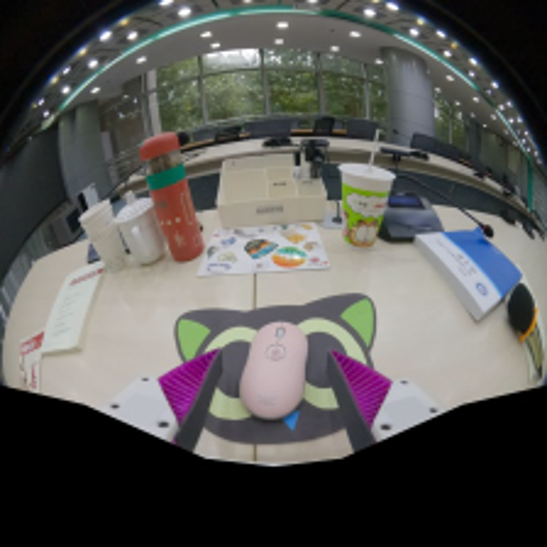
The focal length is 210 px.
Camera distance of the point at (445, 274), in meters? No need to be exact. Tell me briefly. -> Seen from the camera, the point at (445, 274) lies at a depth of 0.27 m.
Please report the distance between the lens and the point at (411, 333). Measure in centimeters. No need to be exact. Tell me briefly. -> The camera is separated from the point at (411, 333) by 22 cm.
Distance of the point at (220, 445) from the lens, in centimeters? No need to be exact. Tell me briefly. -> The camera is separated from the point at (220, 445) by 14 cm.
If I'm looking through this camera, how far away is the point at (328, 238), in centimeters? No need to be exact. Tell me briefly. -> Along the camera's viewing axis, the point at (328, 238) is 38 cm out.
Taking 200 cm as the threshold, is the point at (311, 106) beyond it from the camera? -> Yes
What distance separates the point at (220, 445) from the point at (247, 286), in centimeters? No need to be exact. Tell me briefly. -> The distance from the point at (220, 445) to the point at (247, 286) is 21 cm.
